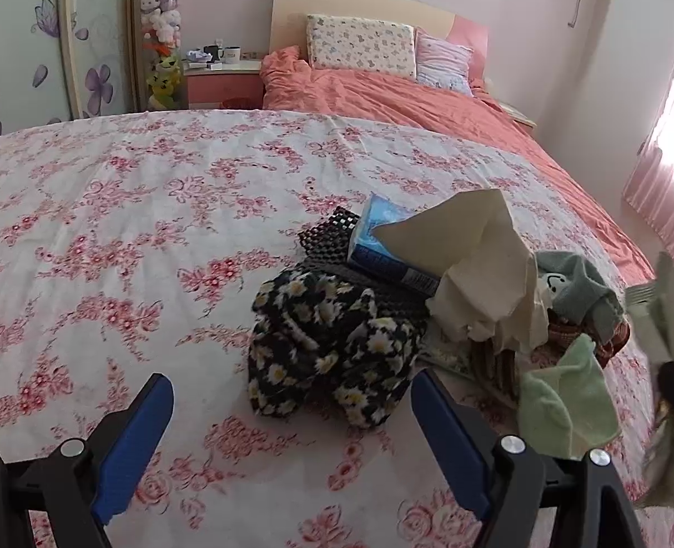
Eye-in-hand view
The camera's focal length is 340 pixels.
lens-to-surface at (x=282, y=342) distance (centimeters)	12
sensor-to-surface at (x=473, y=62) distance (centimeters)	196
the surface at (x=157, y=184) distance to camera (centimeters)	25
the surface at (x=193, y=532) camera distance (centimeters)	10
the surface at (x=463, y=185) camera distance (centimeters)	34
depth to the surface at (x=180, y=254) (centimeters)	20
